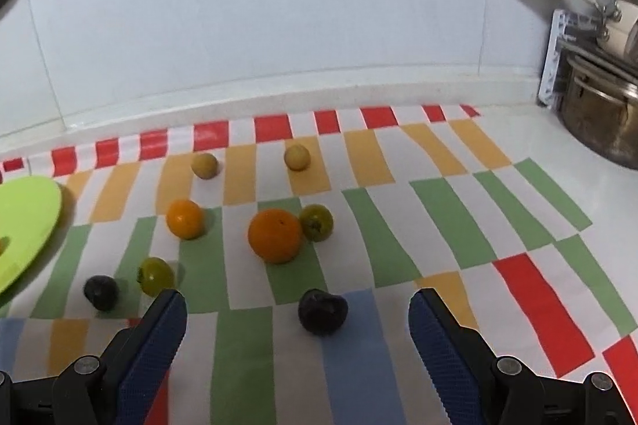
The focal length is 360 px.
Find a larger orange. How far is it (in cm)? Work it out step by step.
Position in the image: (274, 233)
Edges: (247, 236), (302, 236)
Size in pixels = 302 - 247 = 55 px
Actual size ≈ 3.9 cm
Depth = focal length · actual size / size in pixels = 360 · 3.9 / 55 = 25.5 cm
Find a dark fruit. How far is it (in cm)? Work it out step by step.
Position in the image: (322, 312)
Edges: (298, 306), (344, 320)
Size in pixels = √((344 - 298)² + (320 - 306)²) = 48 px
Actual size ≈ 2.9 cm
Depth = focal length · actual size / size in pixels = 360 · 2.9 / 48 = 21.8 cm
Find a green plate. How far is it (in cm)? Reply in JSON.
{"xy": [20, 210], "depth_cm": 32.6}
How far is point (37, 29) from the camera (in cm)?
31.6
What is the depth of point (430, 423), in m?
0.159
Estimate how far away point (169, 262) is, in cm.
27.1
